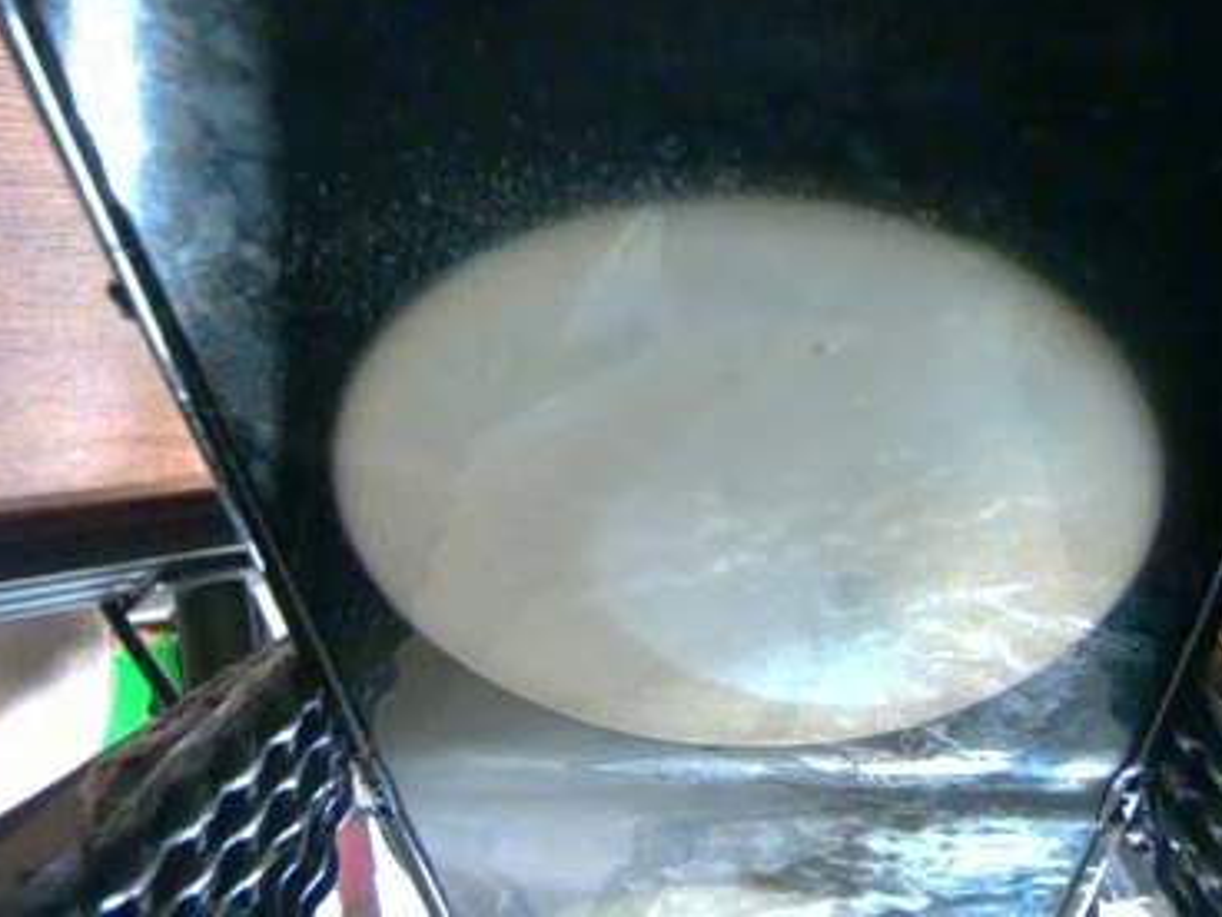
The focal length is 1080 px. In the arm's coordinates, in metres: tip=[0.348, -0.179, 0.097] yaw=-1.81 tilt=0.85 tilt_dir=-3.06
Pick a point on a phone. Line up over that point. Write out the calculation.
Phone: at (738, 117)
Going straight down, the gripper lands at: (757, 703)
Gap right in the image ≈ 0.009 m
Gap up in the image ≈ 0.051 m
Image right, in the arm's axes = (cos(yaw), sin(yaw)) = (cos(-1.81), sin(-1.81)) = (-0.237, -0.972)
Image up, in the arm's axes = (-sin(yaw), cos(yaw)) = (0.972, -0.237)
Move = gap right × image right + gap up × image up = 0.009 × (-0.237, -0.972) + 0.051 × (0.972, -0.237) = (0.047, -0.021) m
Target = tip + move = (0.348, -0.179) + (0.047, -0.021) = (0.395, -0.200) m
Distance to move = √(0.047² + (-0.021)²) = 0.051 m
Lined up already (within 0.02 m)? 0.051 ≥ 0.02, so no
